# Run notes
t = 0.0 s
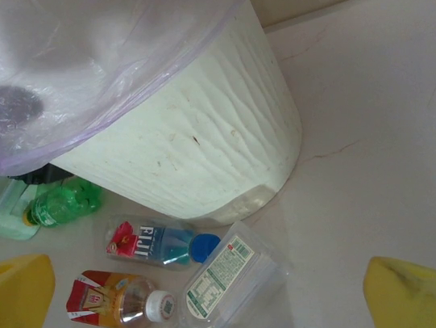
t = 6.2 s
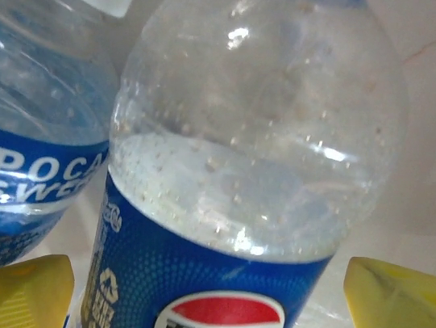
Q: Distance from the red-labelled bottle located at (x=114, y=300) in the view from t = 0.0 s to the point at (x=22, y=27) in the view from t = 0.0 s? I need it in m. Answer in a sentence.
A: It comes to 0.284 m.
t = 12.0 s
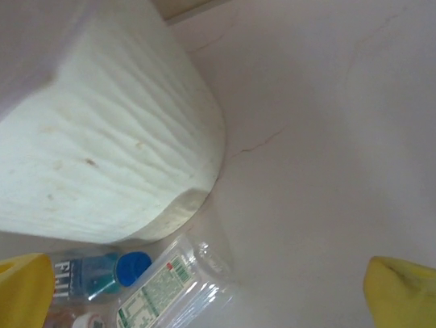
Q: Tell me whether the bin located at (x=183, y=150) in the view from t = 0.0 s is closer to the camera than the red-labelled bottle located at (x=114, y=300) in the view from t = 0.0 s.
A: yes
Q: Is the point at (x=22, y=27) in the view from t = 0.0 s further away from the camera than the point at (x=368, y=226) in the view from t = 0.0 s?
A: no
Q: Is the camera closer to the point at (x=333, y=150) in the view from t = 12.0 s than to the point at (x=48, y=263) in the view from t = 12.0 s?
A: no
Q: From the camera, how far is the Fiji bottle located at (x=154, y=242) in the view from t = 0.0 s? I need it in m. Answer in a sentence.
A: The depth is 0.341 m.
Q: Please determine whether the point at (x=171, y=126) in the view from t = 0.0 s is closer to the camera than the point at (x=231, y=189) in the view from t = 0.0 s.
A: yes
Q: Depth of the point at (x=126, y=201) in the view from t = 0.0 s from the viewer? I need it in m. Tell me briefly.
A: Close to 0.481 m.
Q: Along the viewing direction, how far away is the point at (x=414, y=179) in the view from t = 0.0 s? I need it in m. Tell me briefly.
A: 0.291 m.
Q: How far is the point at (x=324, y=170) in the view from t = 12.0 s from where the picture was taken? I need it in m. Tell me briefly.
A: Close to 0.284 m.
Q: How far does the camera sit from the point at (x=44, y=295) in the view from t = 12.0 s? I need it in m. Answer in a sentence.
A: That's 0.089 m.
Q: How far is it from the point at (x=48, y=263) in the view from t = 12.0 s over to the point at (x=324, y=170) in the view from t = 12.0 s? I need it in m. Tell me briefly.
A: About 0.242 m apart.
